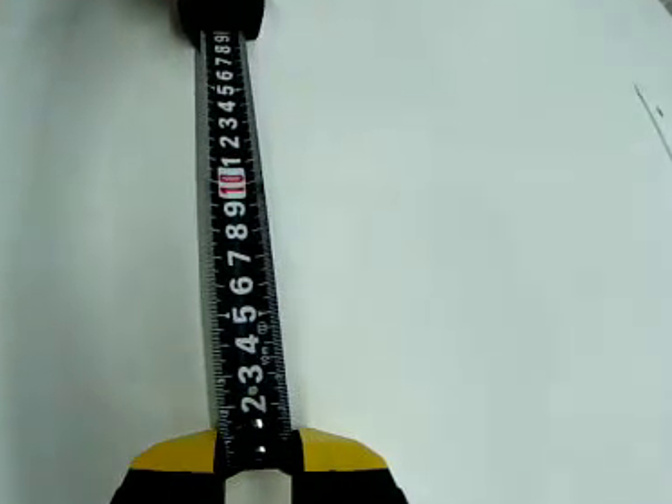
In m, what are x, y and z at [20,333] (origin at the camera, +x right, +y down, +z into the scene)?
(-0.125, 0.034, 0.112)

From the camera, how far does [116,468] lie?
0.11 m

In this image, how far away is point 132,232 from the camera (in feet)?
0.44

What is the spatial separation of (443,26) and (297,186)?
0.521 feet

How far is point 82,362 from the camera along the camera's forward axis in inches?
4.54

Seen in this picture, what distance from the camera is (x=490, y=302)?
0.15m

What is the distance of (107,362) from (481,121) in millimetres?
206

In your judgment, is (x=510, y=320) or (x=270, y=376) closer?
(x=270, y=376)

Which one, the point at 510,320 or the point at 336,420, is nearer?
the point at 336,420

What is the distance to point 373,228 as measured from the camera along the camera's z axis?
0.502 ft

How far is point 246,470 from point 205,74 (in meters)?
0.16

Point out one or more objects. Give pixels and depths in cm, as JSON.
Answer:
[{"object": "blade", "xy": [233, 221], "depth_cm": 13.3}]

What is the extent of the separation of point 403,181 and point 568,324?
4.14 inches

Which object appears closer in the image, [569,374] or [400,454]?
[400,454]

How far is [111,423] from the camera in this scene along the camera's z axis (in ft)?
0.36

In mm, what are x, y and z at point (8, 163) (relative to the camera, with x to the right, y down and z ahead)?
(-158, -46, 133)

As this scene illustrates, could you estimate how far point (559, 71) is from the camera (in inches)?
8.75

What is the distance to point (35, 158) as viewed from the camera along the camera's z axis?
13.6 cm
